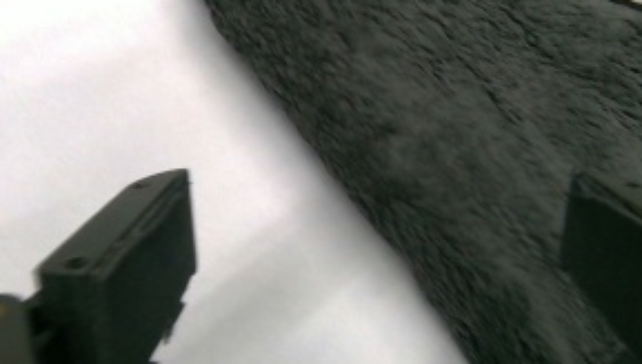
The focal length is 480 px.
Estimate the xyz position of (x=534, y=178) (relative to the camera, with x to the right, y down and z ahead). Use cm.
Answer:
(6.6, -0.1, 14.9)

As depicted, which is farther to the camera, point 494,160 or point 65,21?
point 65,21

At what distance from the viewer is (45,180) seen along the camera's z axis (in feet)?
0.478

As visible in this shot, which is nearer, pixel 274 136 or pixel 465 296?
pixel 465 296

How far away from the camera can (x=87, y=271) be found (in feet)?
0.209

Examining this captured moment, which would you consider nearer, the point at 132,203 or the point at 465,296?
the point at 132,203

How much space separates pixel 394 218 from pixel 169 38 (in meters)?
0.105

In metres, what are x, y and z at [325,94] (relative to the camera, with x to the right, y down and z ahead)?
(0.001, -0.027, 0.147)

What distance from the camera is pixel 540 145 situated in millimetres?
154

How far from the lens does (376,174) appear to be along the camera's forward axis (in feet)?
0.462

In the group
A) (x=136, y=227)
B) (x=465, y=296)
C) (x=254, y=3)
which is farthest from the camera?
(x=254, y=3)

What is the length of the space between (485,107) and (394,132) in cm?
3.5

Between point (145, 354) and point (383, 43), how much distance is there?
12.3cm

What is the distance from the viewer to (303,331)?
138 mm

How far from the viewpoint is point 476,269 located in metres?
0.133

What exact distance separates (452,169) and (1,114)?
143mm

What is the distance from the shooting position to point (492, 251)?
5.33 inches

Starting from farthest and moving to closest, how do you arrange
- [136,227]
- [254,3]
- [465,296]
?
[254,3], [465,296], [136,227]

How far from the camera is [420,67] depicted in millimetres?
159

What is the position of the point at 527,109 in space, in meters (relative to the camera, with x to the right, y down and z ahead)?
(0.070, -0.024, 0.160)

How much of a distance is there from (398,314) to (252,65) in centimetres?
9.1

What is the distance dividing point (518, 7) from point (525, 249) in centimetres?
9.8

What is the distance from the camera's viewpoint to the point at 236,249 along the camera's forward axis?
0.478 feet
